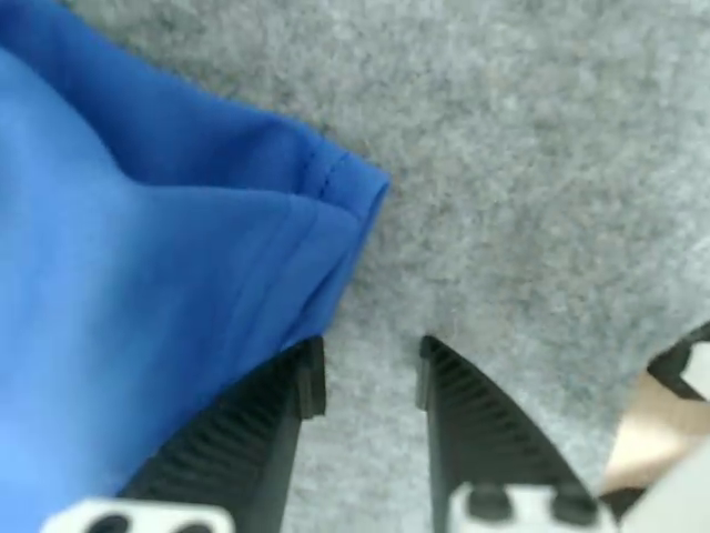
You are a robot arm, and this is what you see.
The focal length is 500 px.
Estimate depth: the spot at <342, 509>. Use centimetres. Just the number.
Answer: 14.2
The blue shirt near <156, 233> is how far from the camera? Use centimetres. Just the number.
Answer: 7.3
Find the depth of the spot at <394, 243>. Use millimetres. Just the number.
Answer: 114
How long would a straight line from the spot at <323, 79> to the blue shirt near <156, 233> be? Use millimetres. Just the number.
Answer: 49
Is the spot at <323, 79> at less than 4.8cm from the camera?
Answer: No.
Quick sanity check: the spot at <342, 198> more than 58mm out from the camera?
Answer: Yes.
